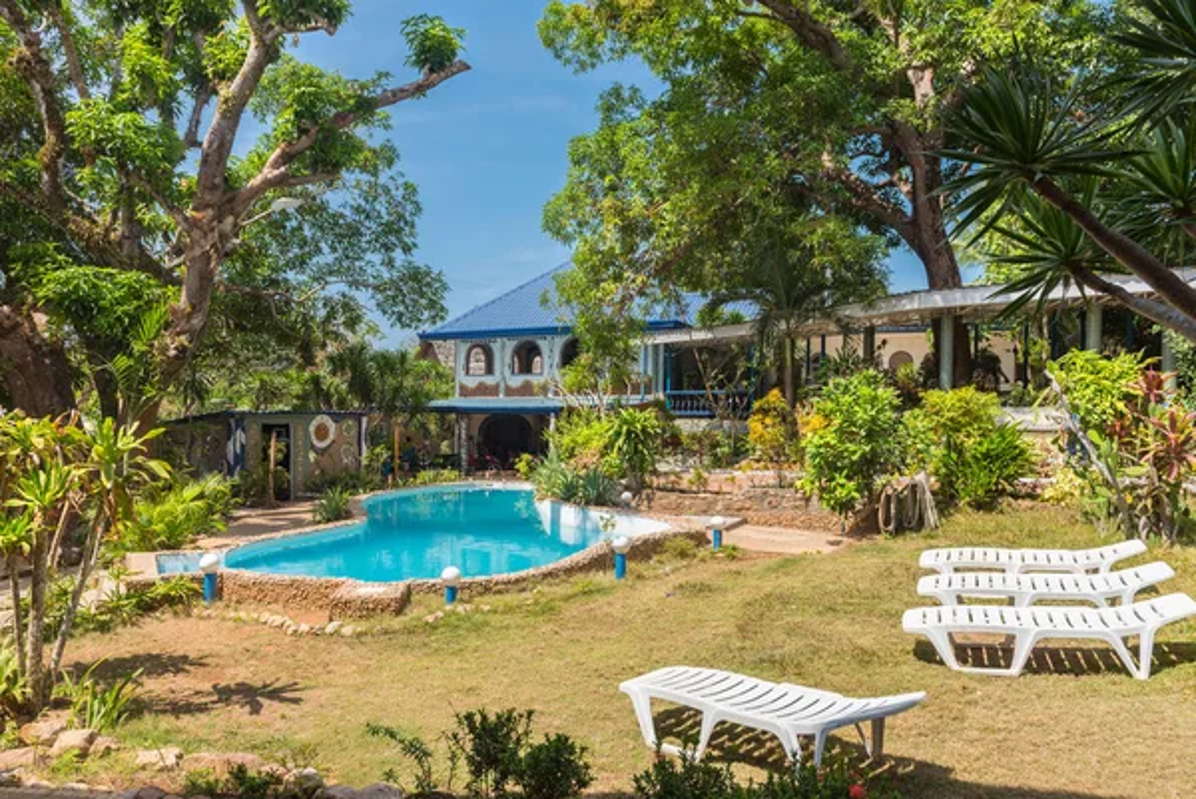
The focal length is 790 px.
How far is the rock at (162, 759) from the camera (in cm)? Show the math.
Edges: (135, 758), (182, 758)
Real size ≈ 29.1 cm
Size in pixels = 182 - 135 = 47 px
Distance from the camera = focal length × real size / size in pixels = 790 × 29.1 / 47 = 489.1 cm
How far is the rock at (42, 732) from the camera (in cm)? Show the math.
Edges: (18, 730), (66, 728)
Real size ≈ 33.5 cm
Size in pixels = √((66 - 18)² + (730 - 728)²) = 48 px
Distance from the camera = focal length × real size / size in pixels = 790 × 33.5 / 48 = 551.4 cm
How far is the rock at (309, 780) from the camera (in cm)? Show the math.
Edges: (290, 780), (323, 780)
Real size ≈ 18.6 cm
Size in pixels = 323 - 290 = 33 px
Distance from the camera = focal length × real size / size in pixels = 790 × 18.6 / 33 = 445.3 cm
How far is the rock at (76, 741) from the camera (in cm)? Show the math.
Edges: (52, 744), (95, 740)
Real size ≈ 28.6 cm
Size in pixels = √((95 - 52)² + (744 - 740)²) = 43 px
Distance from the camera = focal length × real size / size in pixels = 790 × 28.6 / 43 = 525.4 cm
